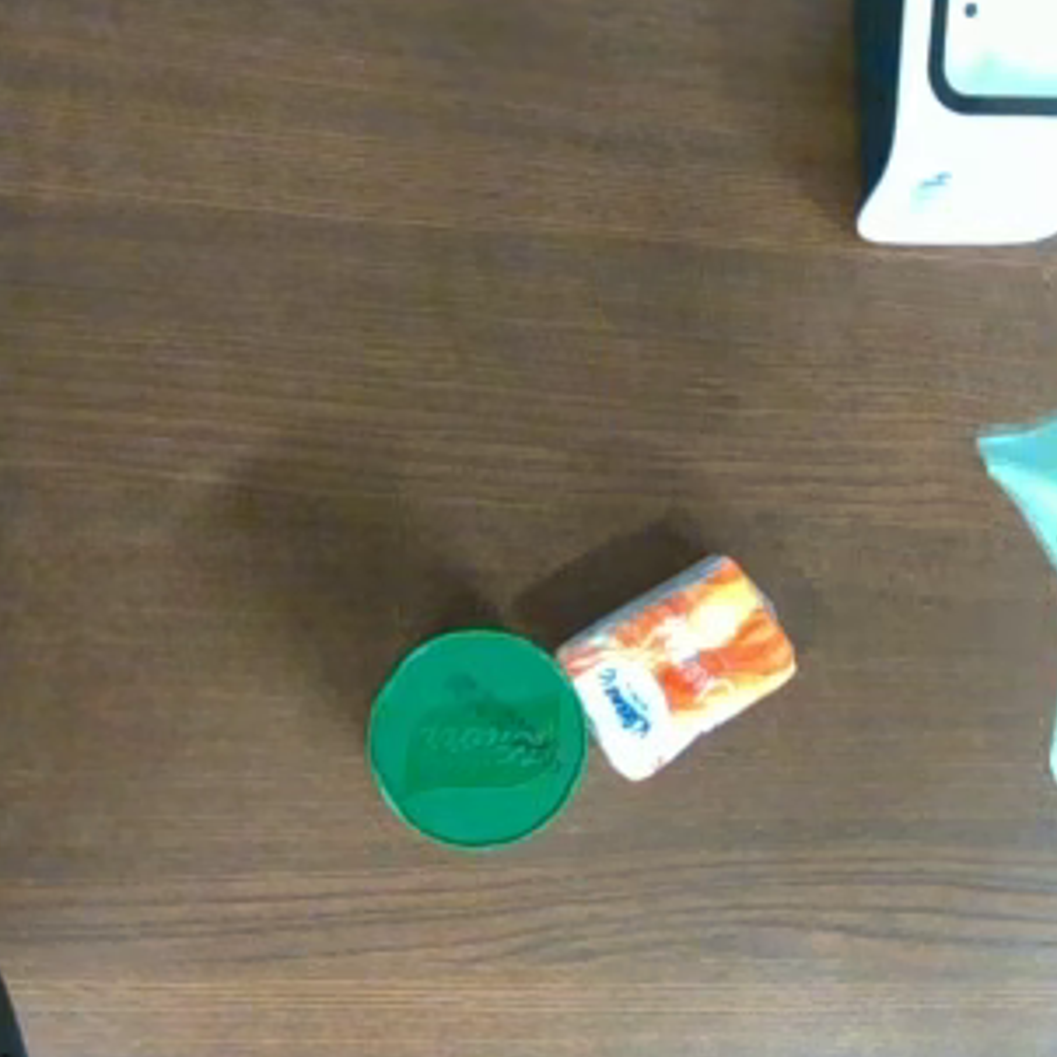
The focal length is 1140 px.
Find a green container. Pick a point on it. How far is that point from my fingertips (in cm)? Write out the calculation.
Where the fingertips would meet: pixel (580, 1023), depth ≈ 9.5 cm
Green container: pixel (474, 712), depth ≈ 34.0 cm
Ahead = object depth − fingertip depth = 34.0 − 9.5 = 24.5 cm
Right of the fingertips ≈ -3.4 cm
Down from the fingertips ≈ -0.7 cm
Total distance = √(ahead² + right² + down²) = √(24.5² + (-3.4)² + (-0.7)²) = 24.7 cm
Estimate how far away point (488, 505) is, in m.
0.427
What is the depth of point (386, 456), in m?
0.422
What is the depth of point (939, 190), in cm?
41.3
